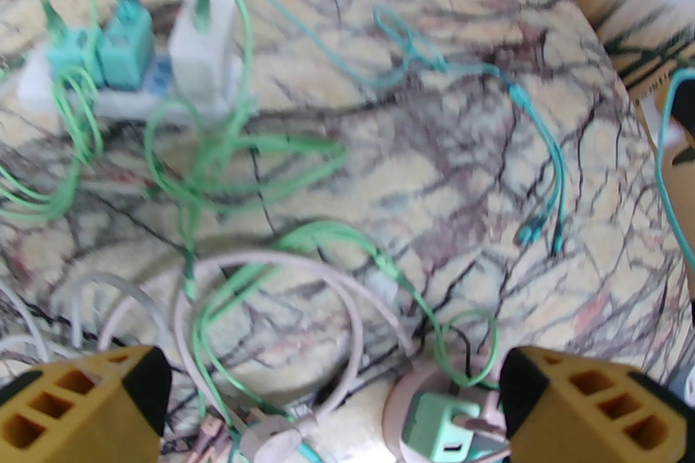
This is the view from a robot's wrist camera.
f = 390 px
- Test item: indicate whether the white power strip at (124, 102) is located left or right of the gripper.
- left
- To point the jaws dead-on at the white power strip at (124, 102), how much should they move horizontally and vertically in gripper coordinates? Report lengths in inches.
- left by 5.2 in and up by 1.1 in
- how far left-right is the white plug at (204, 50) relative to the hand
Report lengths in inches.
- left by 2.4 in
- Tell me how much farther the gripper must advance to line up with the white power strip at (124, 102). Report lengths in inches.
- 6.9 in
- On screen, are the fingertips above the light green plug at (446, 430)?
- yes
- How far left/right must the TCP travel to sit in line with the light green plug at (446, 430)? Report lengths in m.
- right by 0.068 m
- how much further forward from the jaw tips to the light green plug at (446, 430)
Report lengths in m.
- 0.031 m
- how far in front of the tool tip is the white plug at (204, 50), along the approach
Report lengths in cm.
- 14.8 cm
